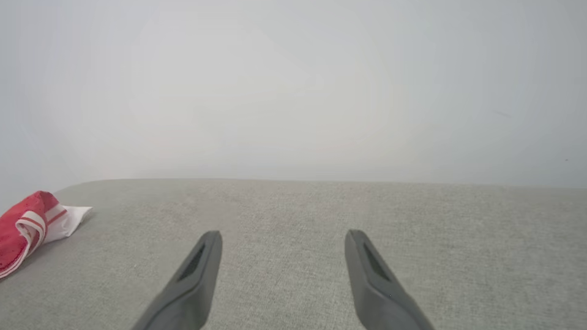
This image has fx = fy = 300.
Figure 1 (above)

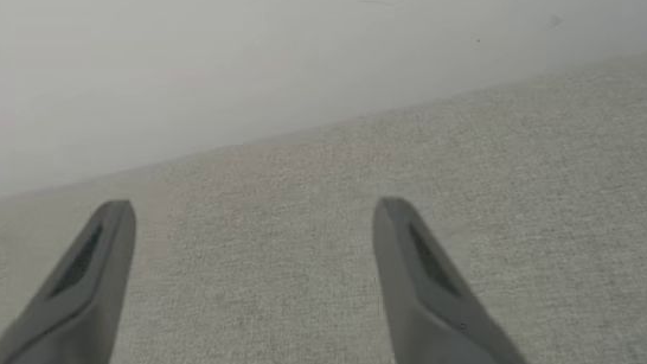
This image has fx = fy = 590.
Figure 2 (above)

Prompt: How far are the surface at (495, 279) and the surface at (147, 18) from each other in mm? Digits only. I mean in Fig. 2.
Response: 397

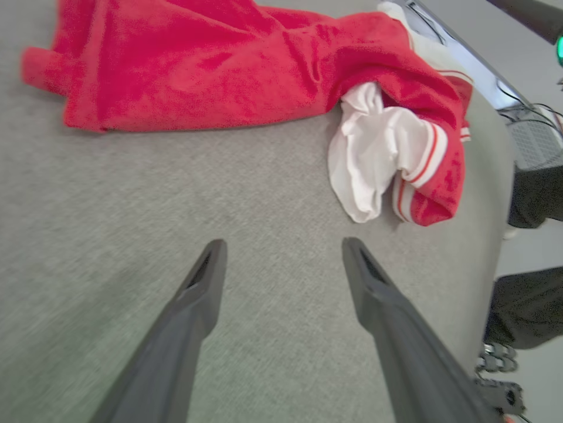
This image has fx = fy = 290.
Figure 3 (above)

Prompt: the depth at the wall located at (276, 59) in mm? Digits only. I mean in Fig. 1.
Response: 467

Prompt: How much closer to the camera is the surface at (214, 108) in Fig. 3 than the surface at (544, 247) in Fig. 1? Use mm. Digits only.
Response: 36

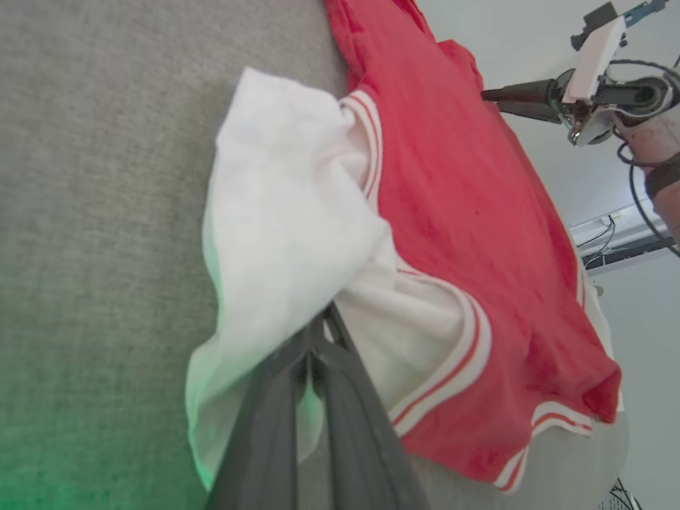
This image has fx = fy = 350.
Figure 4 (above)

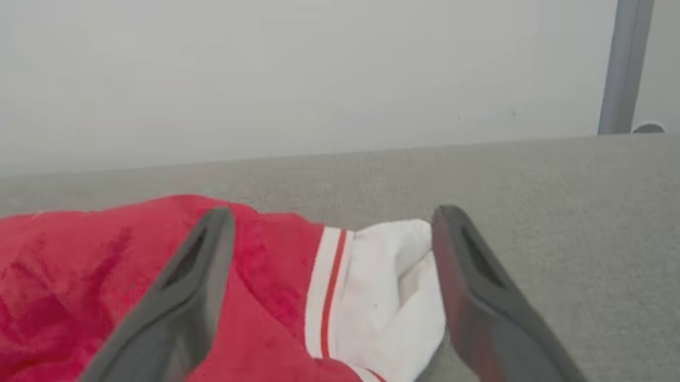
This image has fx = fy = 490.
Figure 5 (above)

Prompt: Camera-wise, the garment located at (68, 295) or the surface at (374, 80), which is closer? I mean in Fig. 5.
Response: garment located at (68, 295)

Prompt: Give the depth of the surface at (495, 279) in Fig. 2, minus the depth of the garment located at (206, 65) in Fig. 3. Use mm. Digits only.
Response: 96

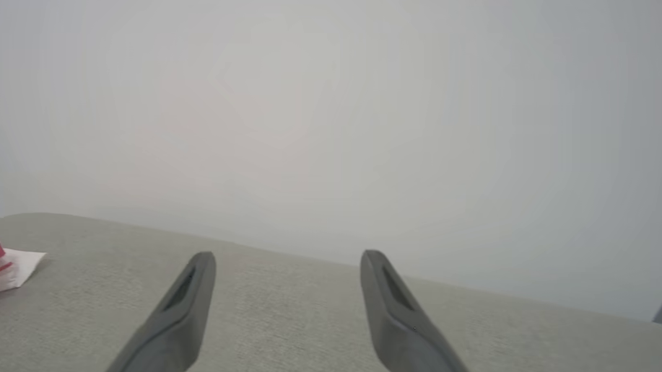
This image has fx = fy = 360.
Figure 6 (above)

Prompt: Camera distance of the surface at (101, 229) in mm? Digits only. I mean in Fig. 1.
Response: 337

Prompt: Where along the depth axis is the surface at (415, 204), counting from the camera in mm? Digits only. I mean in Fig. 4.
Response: 158

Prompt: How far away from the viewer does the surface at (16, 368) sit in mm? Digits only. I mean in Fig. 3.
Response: 116

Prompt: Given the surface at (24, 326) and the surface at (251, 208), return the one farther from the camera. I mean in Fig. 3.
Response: surface at (251, 208)

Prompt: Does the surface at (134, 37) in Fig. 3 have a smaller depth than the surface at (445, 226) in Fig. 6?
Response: Yes

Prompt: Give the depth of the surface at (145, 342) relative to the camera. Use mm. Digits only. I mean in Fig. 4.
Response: 78

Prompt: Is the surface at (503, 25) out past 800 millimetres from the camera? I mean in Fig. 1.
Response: No

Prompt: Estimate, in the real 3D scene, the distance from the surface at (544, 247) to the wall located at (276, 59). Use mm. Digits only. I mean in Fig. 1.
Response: 389

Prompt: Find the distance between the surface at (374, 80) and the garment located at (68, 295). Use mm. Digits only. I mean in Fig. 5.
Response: 448

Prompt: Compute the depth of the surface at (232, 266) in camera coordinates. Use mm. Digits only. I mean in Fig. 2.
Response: 322

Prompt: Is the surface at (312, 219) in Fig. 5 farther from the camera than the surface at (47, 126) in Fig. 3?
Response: Yes

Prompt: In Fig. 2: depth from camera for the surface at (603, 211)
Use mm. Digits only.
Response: 293

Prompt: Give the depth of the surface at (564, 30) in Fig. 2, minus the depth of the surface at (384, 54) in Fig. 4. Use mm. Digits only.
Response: 391

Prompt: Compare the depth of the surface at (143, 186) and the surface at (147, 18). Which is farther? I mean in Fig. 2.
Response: surface at (147, 18)

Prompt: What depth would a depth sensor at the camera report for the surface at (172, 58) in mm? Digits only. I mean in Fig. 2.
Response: 557

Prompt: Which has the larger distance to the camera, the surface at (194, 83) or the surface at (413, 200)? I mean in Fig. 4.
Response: surface at (413, 200)

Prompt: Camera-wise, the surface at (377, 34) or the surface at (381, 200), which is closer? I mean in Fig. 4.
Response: surface at (381, 200)

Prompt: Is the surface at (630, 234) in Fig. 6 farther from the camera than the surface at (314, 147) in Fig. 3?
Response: Yes

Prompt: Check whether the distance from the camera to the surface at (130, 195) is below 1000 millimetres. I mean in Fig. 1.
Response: Yes

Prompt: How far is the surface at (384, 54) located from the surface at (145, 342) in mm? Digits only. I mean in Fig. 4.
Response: 170

